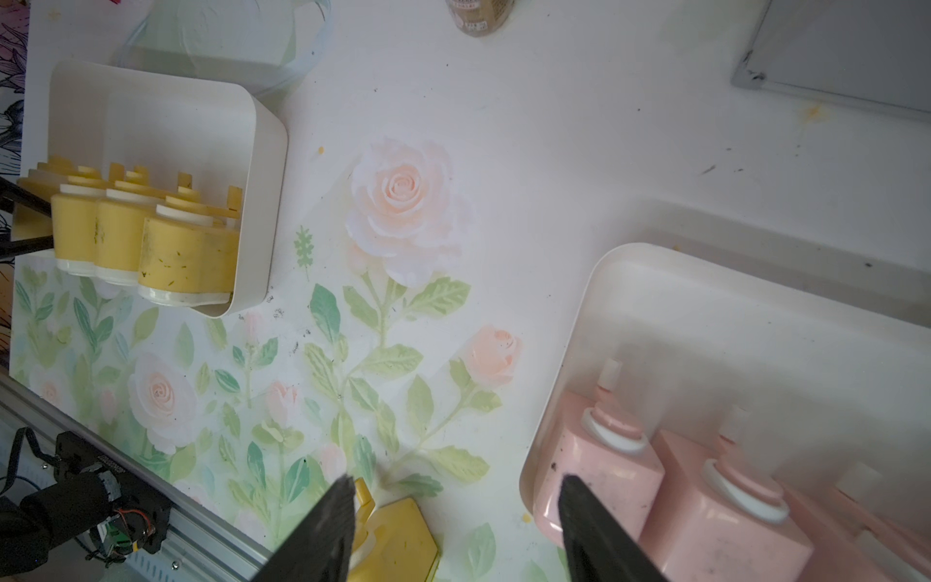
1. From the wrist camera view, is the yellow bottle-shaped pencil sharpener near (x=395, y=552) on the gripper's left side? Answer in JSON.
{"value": true}
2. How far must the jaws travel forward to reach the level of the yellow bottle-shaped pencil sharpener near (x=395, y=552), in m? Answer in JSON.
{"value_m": 0.084}
